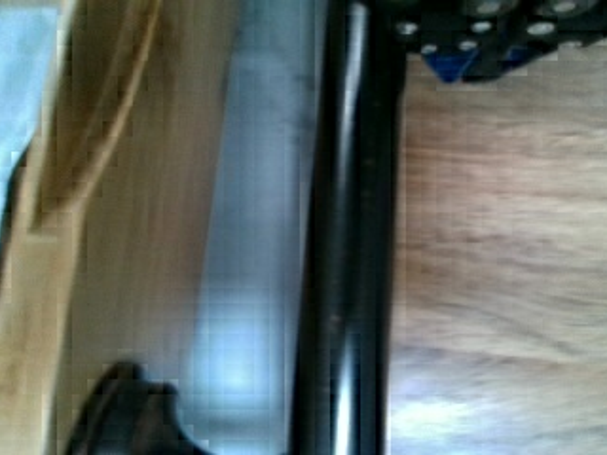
The distance from the camera to pixel (416, 254) is 8.0 in.
The 3D distance between pixel (577, 59) and pixel (416, 254) comes to 3.8 in.
In this image, the depth of pixel (418, 433) is roughly 7.5 in.
The image puts pixel (577, 59) at a depth of 8.4 in.
From the lens, pixel (539, 353) is about 7.5 in away.
